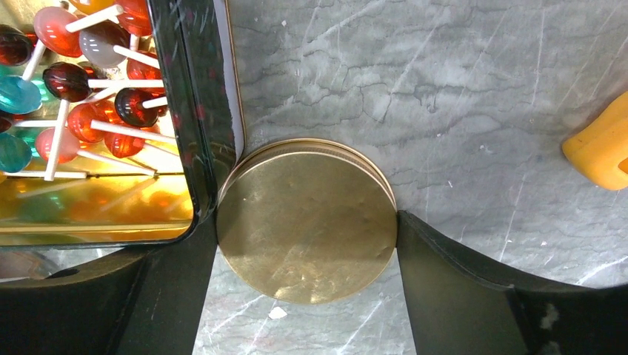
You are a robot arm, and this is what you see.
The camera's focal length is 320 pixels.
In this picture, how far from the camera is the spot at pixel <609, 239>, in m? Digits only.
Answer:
0.160
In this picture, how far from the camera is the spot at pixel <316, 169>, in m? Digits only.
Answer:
0.131
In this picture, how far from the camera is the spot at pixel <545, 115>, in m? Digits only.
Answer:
0.133
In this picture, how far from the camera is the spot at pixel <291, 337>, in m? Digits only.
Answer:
0.190
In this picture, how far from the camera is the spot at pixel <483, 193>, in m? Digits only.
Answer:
0.149
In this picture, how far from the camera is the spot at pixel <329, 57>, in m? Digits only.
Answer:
0.124
